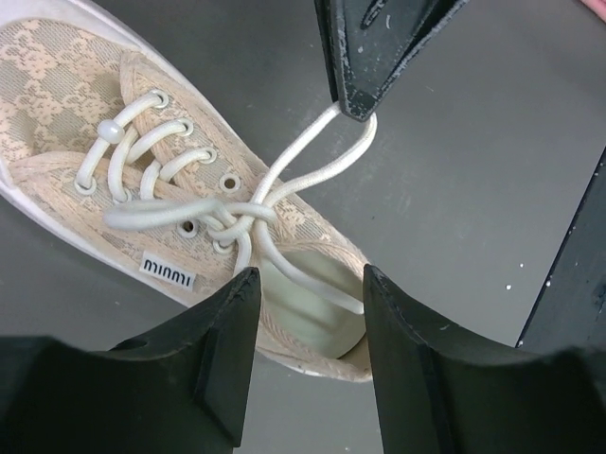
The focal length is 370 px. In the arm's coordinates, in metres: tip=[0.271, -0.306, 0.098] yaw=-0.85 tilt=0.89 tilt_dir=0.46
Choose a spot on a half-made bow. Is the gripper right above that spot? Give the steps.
Half-made bow: pixel (241, 222)
Spot straight below the gripper: (310, 275)
Gap right in the picture ≈ -0.027 m
Gap up in the picture ≈ 0.021 m
Picture right, in the arm's axes = (cos(yaw), sin(yaw)) = (cos(-0.85), sin(-0.85)) = (0.660, -0.751)
Picture up, in the arm's axes = (-sin(yaw), cos(yaw)) = (0.751, 0.660)
Move = gap right × picture right + gap up × picture up = -0.027 × (0.660, -0.751) + 0.021 × (0.751, 0.660) = (-0.002, 0.034) m
Target = tip + move = (0.271, -0.306) + (-0.002, 0.034) = (0.269, -0.272) m
Length of the move = √((-0.002)² + 0.034²) = 0.034 m
Lined up (within 0.02 m)? 0.034 ≥ 0.02, so no
